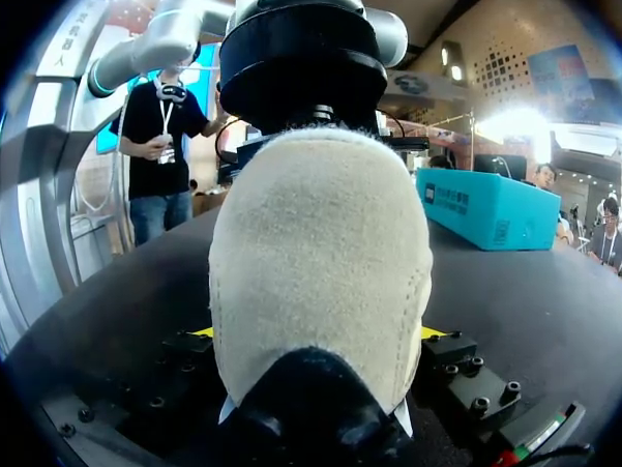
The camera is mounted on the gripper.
Along the viewing direction, how far away is point (453, 255) in cm? -> 29.7 cm
How far away from the viewer does point (203, 156) sit in cm? -> 343.9 cm
Give an estimate of the distance between point (235, 263) and point (203, 156). Answer in cm. -> 414.6 cm
How far does point (235, 263) lie from the point of view of this shot in cm? -> 5.4 cm
Is point (177, 230) at less than 100 cm from the camera? True or false? -> true
